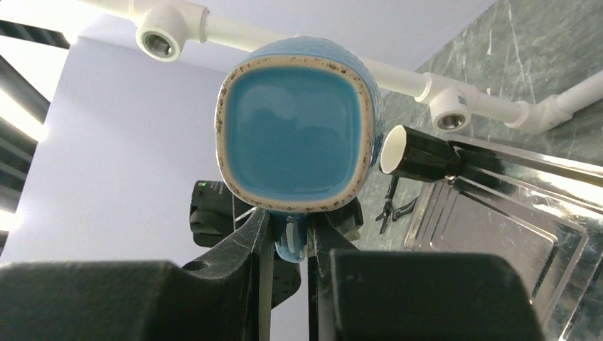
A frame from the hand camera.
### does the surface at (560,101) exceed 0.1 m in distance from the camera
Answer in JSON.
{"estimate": true}

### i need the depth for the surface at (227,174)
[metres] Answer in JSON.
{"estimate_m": 0.101}

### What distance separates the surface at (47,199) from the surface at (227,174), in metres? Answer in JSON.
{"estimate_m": 0.939}

